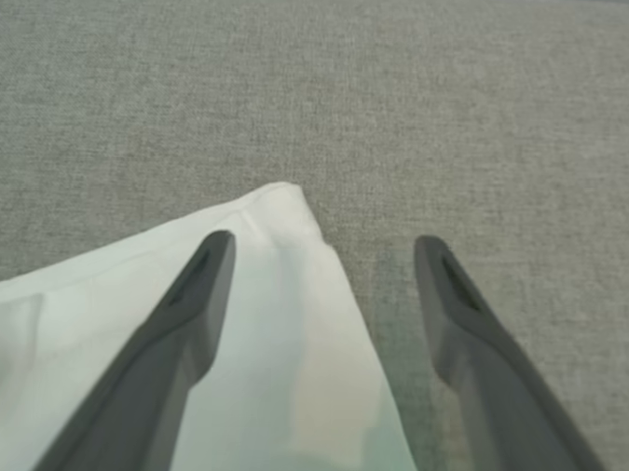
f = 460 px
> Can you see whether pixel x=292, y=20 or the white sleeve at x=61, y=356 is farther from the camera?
Pixel x=292, y=20.
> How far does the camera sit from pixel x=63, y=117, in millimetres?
~139 millimetres.
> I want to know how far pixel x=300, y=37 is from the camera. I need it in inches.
~6.0 inches.
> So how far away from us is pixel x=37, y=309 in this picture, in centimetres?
~12.0 centimetres.
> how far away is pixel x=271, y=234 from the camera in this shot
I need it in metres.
~0.129 metres.
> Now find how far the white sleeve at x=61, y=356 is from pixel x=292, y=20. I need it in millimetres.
~127 millimetres.
